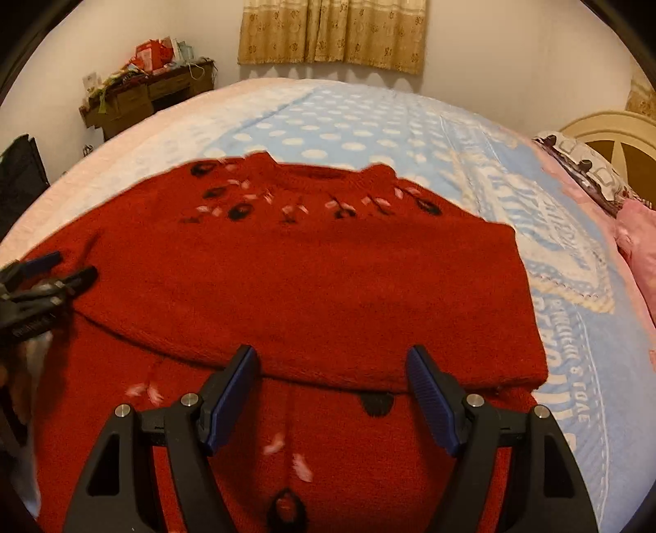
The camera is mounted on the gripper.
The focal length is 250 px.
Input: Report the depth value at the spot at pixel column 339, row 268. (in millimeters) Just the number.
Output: 165
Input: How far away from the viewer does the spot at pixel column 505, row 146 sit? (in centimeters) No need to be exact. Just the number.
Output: 49
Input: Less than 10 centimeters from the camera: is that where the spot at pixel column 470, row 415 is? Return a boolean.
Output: True
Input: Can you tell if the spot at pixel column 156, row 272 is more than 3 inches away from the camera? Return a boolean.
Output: True
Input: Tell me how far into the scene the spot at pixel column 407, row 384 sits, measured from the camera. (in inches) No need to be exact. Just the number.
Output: 5
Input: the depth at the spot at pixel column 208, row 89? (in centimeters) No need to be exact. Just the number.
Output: 162
